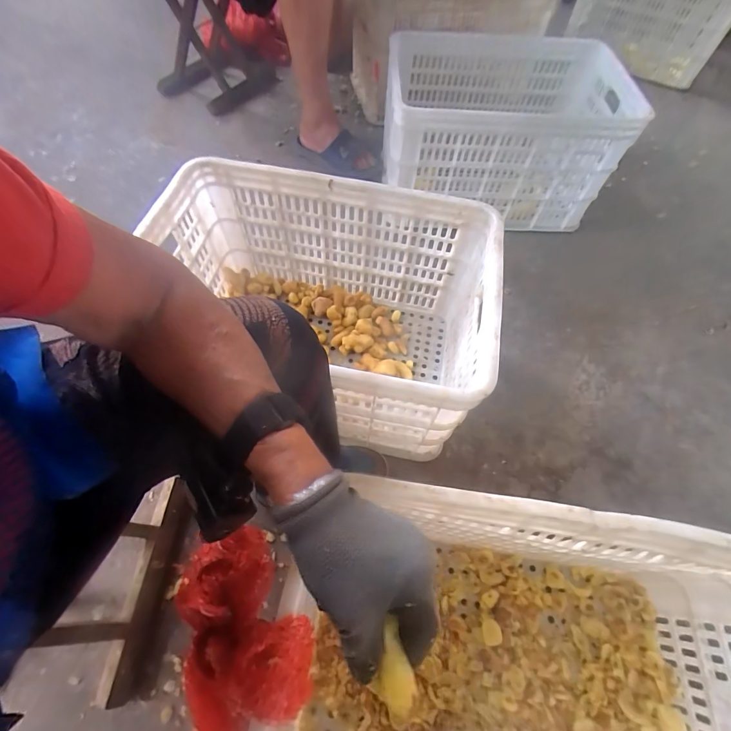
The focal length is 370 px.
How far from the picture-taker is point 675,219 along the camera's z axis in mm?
1006

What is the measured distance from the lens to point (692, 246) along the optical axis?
957 millimetres

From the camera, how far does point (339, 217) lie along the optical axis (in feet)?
2.173

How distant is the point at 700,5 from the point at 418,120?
158.0 cm

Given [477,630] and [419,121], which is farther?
[419,121]

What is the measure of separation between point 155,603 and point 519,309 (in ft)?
2.854

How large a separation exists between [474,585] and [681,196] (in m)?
1.194

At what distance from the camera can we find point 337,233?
69.4 cm

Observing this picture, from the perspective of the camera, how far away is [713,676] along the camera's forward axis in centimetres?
45.4

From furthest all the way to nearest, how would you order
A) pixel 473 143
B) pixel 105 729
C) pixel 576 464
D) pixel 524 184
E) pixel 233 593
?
pixel 524 184 → pixel 473 143 → pixel 576 464 → pixel 105 729 → pixel 233 593

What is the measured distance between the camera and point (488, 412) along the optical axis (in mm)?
711

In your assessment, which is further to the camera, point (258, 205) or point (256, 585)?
point (258, 205)

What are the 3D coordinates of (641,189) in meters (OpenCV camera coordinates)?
(0.805, -0.514, 1.092)

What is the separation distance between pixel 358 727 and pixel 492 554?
28.7 centimetres

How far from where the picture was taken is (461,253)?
0.665 metres

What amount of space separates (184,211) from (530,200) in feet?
2.545

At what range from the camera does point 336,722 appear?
0.492m

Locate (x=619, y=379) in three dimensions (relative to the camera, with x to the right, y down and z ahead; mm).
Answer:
(533, 29, 784)

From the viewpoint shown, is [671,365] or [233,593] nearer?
[233,593]

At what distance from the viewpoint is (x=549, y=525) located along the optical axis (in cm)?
38.5

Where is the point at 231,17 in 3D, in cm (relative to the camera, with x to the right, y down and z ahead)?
(-45.2, -117.1, 126.0)

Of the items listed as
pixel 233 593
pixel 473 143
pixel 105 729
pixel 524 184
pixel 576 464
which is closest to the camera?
pixel 233 593

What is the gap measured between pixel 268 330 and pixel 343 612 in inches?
7.87
